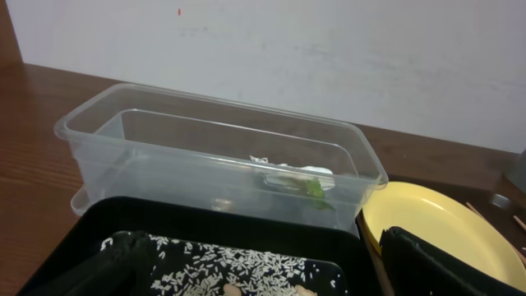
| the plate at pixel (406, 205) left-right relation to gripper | right |
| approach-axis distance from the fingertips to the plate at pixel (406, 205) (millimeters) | 238 |
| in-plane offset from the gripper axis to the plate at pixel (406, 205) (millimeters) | right by 204; down by 171 |
